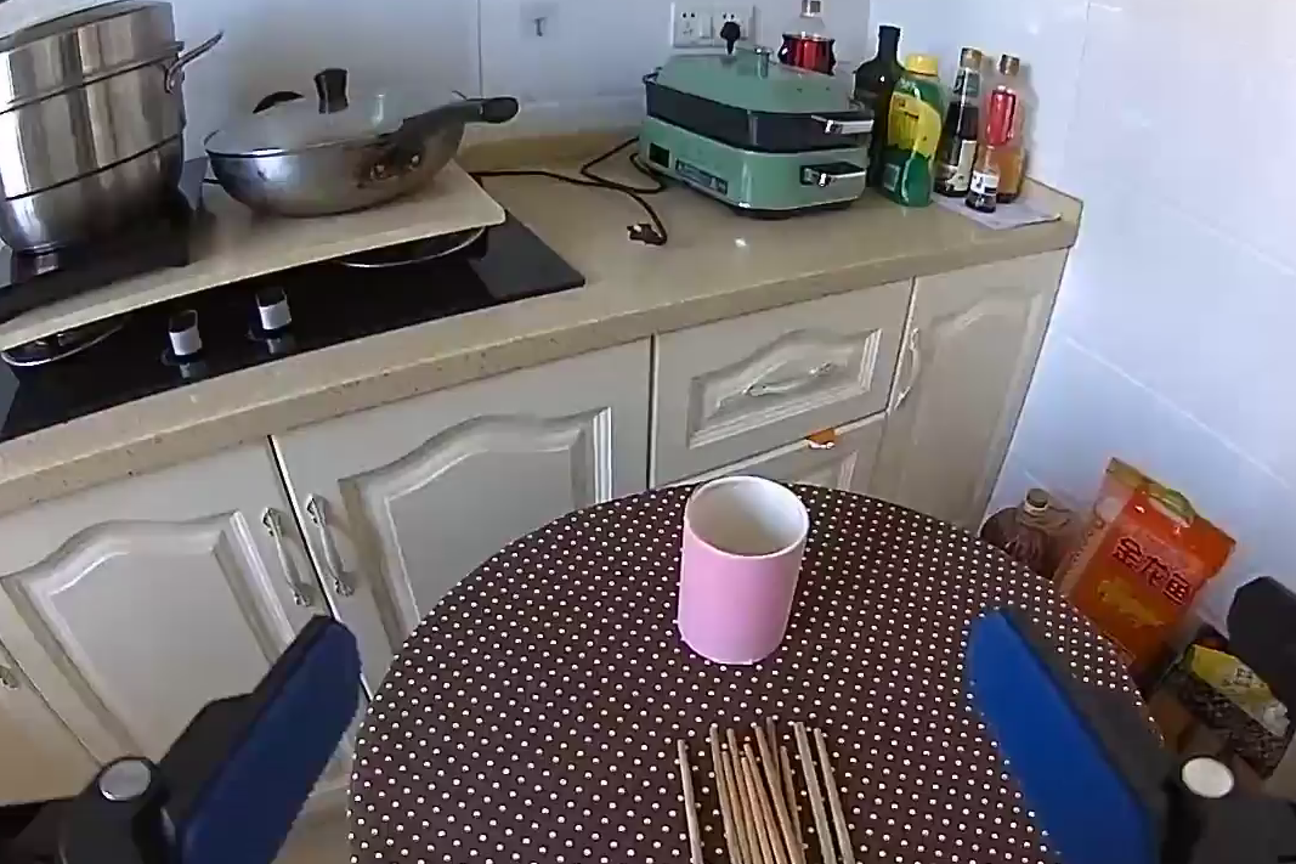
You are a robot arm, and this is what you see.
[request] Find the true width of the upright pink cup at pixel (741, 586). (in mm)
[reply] 75
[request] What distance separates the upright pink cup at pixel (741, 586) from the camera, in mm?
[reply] 455
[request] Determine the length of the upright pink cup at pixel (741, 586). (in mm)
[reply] 132
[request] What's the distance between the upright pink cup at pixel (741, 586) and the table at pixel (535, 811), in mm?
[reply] 190
